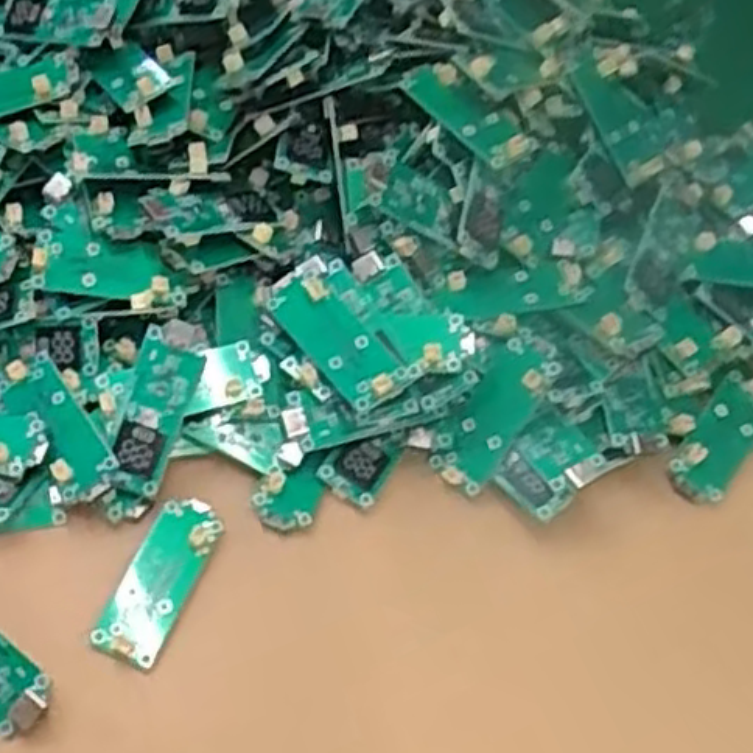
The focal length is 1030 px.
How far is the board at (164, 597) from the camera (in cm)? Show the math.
Opposite edges: (199, 500), (115, 659)
True size ≈ 5.1 cm
Size in the image = √((199 - 115)² + (659 - 500)²) = 180 px
Distance from the camera = focal length × true size / size in the image = 1030 × 5.1 / 180 = 29.2 cm
